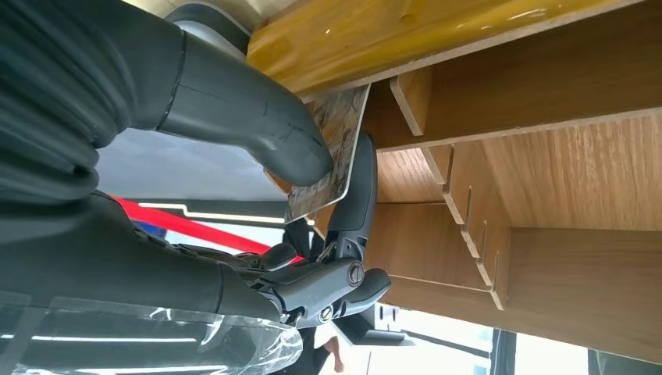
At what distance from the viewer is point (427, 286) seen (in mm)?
274

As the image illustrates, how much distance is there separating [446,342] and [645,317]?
3.64 meters

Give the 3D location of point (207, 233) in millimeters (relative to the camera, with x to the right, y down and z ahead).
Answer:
(-332, 112, 909)

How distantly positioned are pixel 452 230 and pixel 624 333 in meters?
0.11

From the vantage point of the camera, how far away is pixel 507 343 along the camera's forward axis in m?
2.95

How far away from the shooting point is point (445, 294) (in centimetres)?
26.2

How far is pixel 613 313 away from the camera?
7.84 inches

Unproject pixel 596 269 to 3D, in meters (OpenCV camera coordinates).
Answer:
(0.170, 0.049, 0.212)

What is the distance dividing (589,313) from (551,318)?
0.02 m

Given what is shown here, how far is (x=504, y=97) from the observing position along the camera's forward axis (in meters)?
0.13

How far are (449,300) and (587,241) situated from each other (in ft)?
0.33

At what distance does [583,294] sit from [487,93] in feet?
0.53

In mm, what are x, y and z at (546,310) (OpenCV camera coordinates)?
(143, 78, 219)

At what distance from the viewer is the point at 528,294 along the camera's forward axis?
229 mm

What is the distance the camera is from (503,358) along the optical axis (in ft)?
9.56

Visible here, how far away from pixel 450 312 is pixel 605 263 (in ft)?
0.35

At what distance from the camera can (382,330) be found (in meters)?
1.27

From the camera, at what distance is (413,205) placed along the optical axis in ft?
0.94
